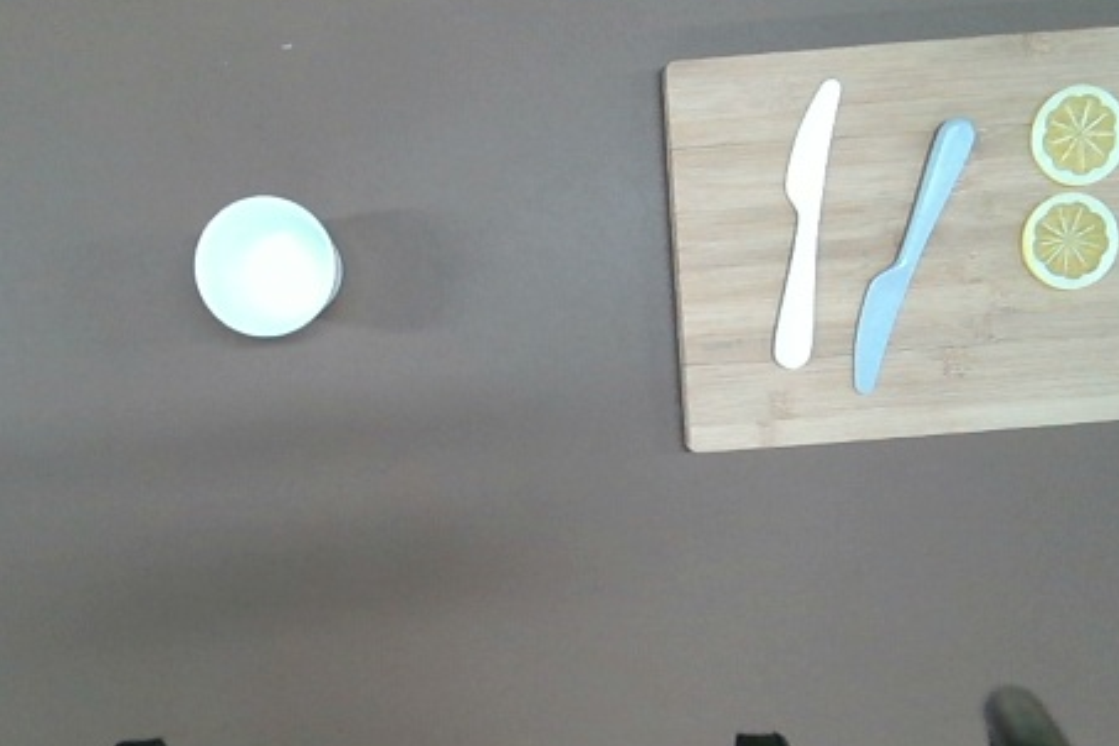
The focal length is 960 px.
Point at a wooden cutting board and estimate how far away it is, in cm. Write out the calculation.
Location: (994, 349)
Opposite edges: (935, 43), (965, 432)
Size in pixels = √((965 - 935)² + (432 - 43)²) = 390 px
Physical size ≈ 23.8 cm
Distance = focal length · physical size / size in pixels = 960 · 23.8 / 390 = 58.6 cm
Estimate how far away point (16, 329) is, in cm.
60.3
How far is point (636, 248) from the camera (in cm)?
59.5
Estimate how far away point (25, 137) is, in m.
0.59
